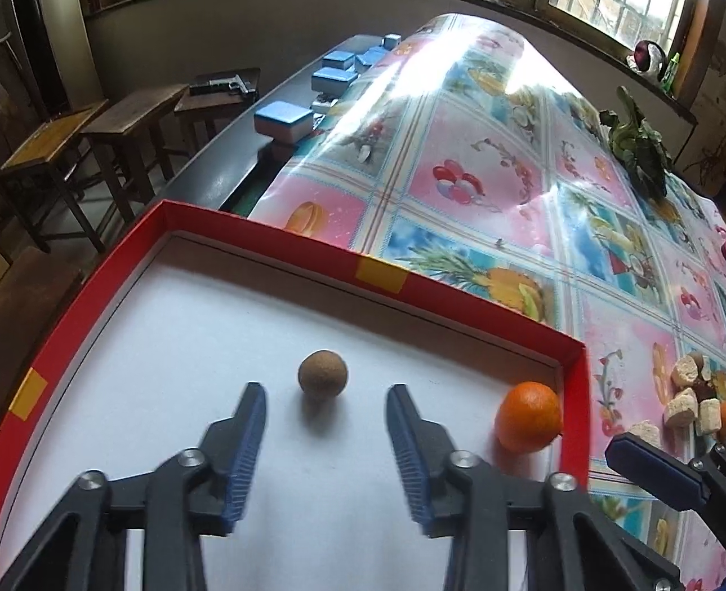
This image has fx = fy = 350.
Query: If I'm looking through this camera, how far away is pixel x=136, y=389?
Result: The z-distance from the camera to pixel x=136, y=389 is 13.6 cm.
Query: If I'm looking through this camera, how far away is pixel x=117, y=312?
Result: The z-distance from the camera to pixel x=117, y=312 is 15.6 cm.
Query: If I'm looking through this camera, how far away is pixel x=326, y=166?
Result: The z-distance from the camera to pixel x=326, y=166 is 23.2 cm.
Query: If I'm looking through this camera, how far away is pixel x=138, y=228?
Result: The z-distance from the camera to pixel x=138, y=228 is 16.0 cm.
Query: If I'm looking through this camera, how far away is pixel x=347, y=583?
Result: The z-distance from the camera to pixel x=347, y=583 is 10.5 cm.
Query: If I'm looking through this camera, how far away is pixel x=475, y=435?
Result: The z-distance from the camera to pixel x=475, y=435 is 15.4 cm.
